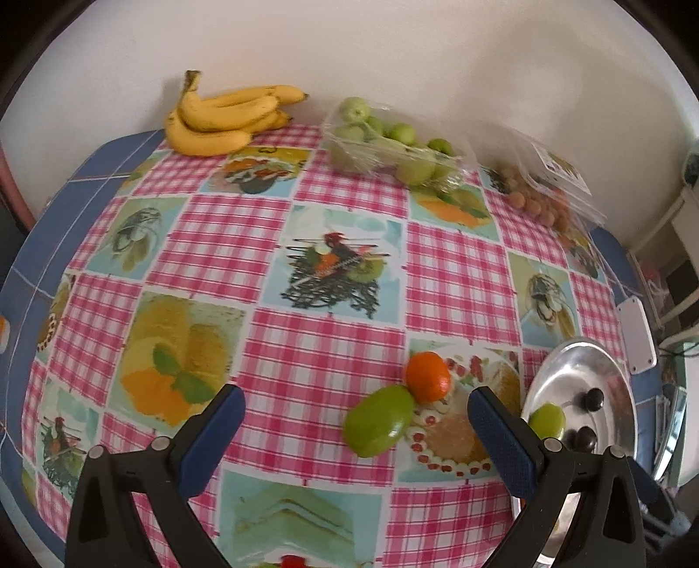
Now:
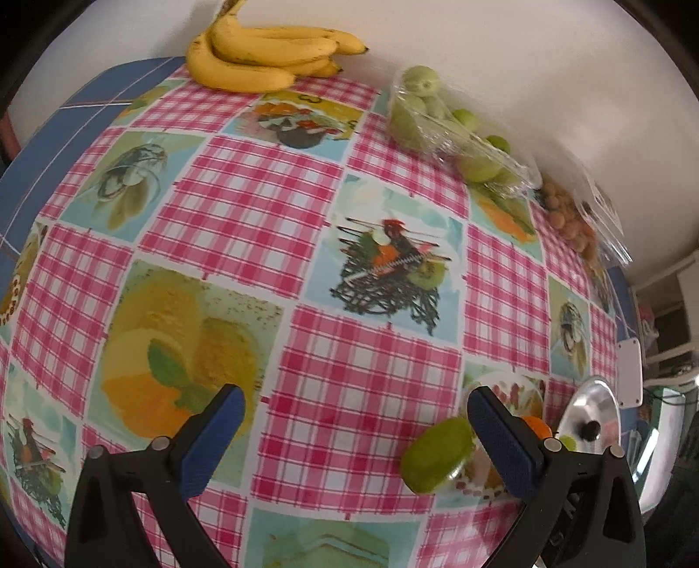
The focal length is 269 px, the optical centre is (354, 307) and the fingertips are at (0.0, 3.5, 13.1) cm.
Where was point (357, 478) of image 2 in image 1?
[310, 445]
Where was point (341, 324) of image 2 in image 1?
[290, 318]
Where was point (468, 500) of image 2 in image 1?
[436, 475]
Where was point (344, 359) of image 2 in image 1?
[293, 344]
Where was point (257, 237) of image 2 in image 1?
[227, 265]
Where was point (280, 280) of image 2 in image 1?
[243, 292]
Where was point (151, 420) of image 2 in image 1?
[154, 401]
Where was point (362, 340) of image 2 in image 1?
[307, 328]
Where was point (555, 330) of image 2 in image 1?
[524, 302]
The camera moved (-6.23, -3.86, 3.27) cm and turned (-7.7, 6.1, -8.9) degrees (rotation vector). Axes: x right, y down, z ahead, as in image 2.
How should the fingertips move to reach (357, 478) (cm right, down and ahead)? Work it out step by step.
In image 1: (310, 445)
Lens distortion: too large to triangulate
Depth by eye ~ 13.9 cm
Right of the camera ~ 0.2 cm
Down from the camera ~ 10.3 cm
Offset = (right, down, depth) - fingertips = (0.2, 10.3, 13.9) - (0.0, 3.5, 13.1) = (0.2, 6.8, 0.8) cm
Is that point where the fingertips would close? no
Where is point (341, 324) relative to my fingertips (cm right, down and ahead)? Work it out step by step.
In image 1: (290, 318)
Lens distortion: small
Corrected for the turn = (290, 318) rotated by (7.7, -6.1, 8.9) degrees = (260, 269)
Disparity in x = 260 - 341 = -81 px
Pixels from centre = 260 - 354 = -94 px
Depth = (focal length * move right - pixels from centre * move ahead) / disparity = (269 * (-6.23) - (-94) * 3.27) / (-81) = (-1675.87 - (-307.38)) / (-81) = -1368.49 / (-81) = 16.9 cm
Right of the camera = (x - centre x) * depth / focal length = (341 - 354) * 16.9 / 269 = -0.8 cm
Down from the camera = (y - centre y) * depth / focal length = (324 - 307) * 16.9 / 269 = 1.1 cm
Offset = (right, down, depth) - fingertips = (-0.8, 1.1, 16.9) - (0.0, 3.5, 13.1) = (-0.8, -2.4, 3.8) cm
Is that point where the fingertips would close? no
